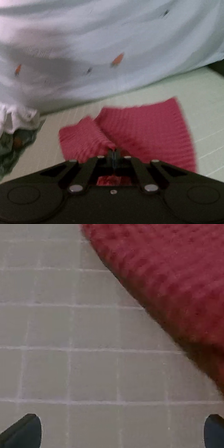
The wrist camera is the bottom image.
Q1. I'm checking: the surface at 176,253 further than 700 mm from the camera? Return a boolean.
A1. false

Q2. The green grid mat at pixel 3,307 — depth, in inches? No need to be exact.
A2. The estimated depth of the green grid mat at pixel 3,307 from the camera is 11 in.

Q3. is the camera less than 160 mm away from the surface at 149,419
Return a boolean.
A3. false

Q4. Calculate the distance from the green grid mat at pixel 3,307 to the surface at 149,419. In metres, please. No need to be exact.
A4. The green grid mat at pixel 3,307 and the surface at 149,419 are 0.16 m apart.

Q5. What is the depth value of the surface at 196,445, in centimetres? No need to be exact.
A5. Measured from the camera, the surface at 196,445 is 22 cm away.

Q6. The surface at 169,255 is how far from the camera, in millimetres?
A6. The z-distance from the camera to the surface at 169,255 is 303 mm.

